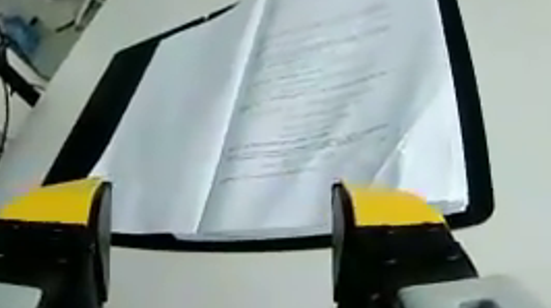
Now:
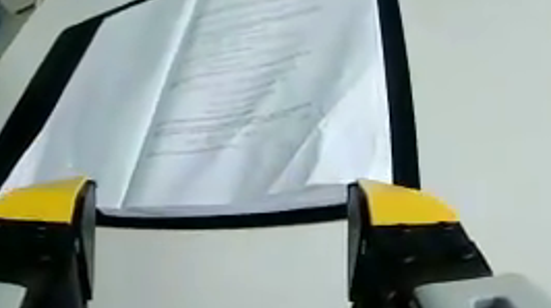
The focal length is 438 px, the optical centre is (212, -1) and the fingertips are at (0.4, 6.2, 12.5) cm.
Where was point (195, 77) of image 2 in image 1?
[267, 100]
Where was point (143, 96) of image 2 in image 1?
[212, 120]
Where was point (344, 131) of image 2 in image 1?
[422, 151]
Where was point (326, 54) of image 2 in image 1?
[400, 75]
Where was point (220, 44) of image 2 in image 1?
[290, 66]
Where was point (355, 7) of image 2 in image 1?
[423, 26]
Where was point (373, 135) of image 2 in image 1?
[449, 153]
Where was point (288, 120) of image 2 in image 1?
[366, 142]
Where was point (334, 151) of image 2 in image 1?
[414, 171]
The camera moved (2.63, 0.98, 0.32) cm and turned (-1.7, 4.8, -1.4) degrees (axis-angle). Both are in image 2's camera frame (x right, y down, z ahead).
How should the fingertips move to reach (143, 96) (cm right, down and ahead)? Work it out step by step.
Same point in image 1: (212, 120)
Lens distortion: small
Without the rotation = (212, 120) rotated by (1.7, -4.8, 1.4) degrees = (173, 106)
Shift in x = 173 − 143 = 30 px
Pixels from centre = 173 − 212 = -39 px
Depth = (focal length × move right − pixels from centre × move ahead) / shift = (438 × 2.63 − (-39) × 0.32) / 30 = (1151.94 − (-12.48)) / 30 = 1164.42 / 30 = 38.8 cm
Right of the camera ≈ -6.2 cm
Down from the camera ≈ 8.8 cm
Offset = (right, down, depth) − fingertips = (-6.2, 8.8, 38.8) − (0.4, 6.2, 12.5) = (-6.6, 2.6, 26.3) cm
Between the fingers? no
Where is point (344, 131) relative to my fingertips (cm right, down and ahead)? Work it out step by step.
Same point in image 1: (422, 151)
Lens distortion: too large to triangulate
Depth ≈ 23.2 cm
Right of the camera ≈ 7.5 cm
Down from the camera ≈ 7.5 cm
Offset = (right, down, depth) − fingertips = (7.5, 7.5, 23.2) − (0.4, 6.2, 12.5) = (7.1, 1.3, 10.7) cm
Between the fingers? no
